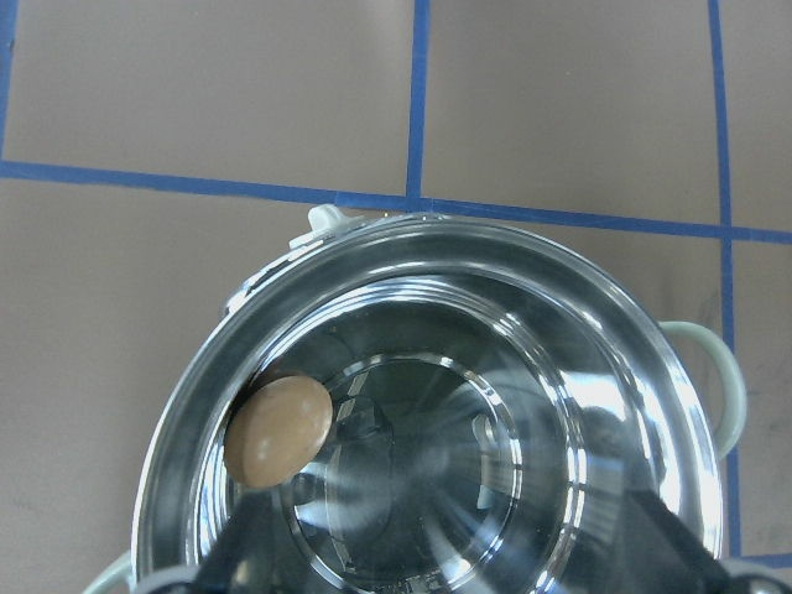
[request] How far does the hand have to reach forward to get level with the tan egg at (279, 430), in metres? Reply in plain English.
[reply] Approx. 0.109 m.
[request] aligned with the tan egg at (279, 430) within 0.03 m? (yes/no)
[reply] no
